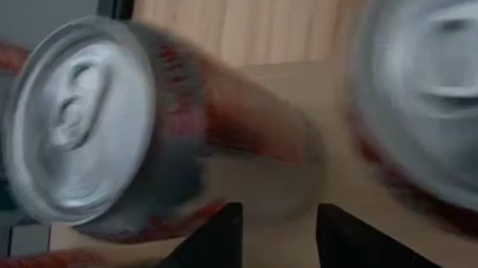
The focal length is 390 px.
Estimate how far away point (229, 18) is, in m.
0.397
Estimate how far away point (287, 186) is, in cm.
16.2
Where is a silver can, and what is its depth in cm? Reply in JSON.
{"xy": [151, 139], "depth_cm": 9.1}
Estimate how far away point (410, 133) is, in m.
0.177
